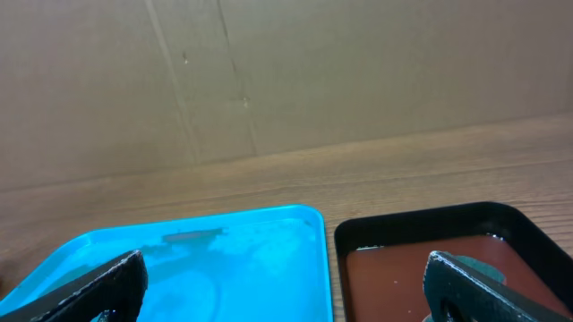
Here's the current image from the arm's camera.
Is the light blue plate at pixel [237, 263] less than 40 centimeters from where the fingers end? yes
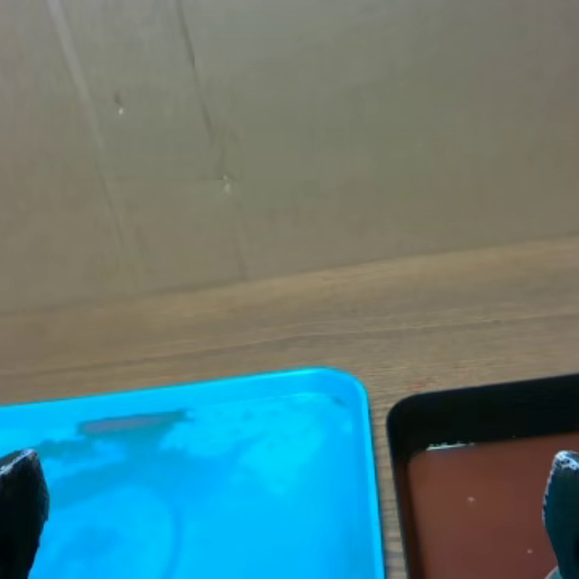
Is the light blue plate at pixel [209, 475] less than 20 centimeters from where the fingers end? no
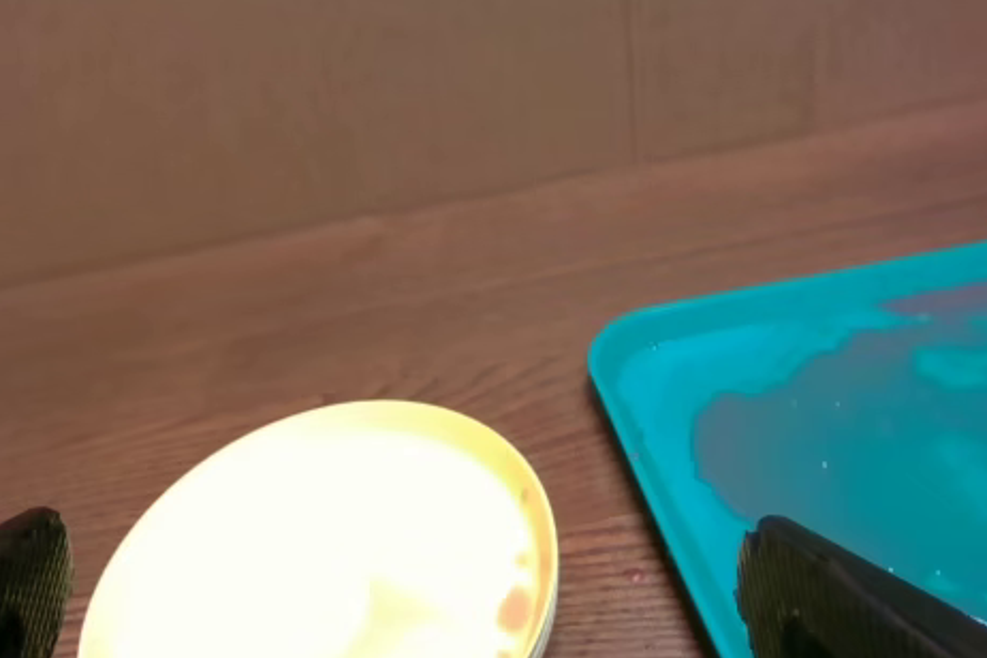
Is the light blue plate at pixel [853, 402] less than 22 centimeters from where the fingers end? no
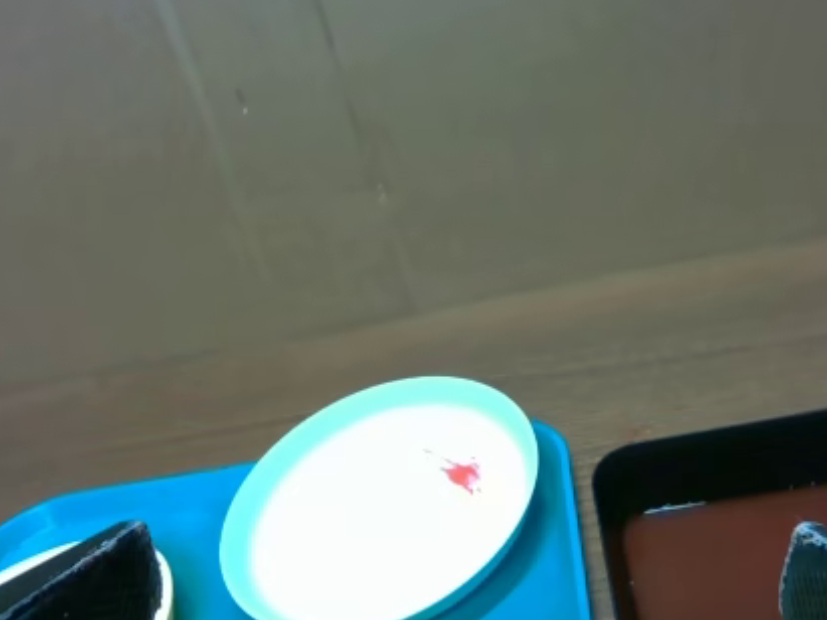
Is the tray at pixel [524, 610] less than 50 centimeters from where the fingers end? yes
